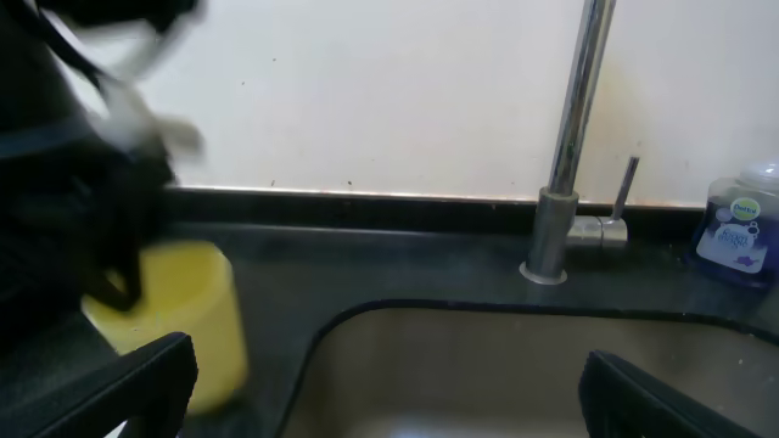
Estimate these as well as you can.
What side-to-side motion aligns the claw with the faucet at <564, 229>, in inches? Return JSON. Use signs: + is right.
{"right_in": 6.8}
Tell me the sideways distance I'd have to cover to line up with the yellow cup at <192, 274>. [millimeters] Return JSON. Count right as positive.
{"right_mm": -132}
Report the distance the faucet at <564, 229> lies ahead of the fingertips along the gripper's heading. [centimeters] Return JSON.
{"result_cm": 28.3}
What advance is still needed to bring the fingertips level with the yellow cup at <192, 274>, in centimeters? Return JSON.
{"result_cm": 14.3}
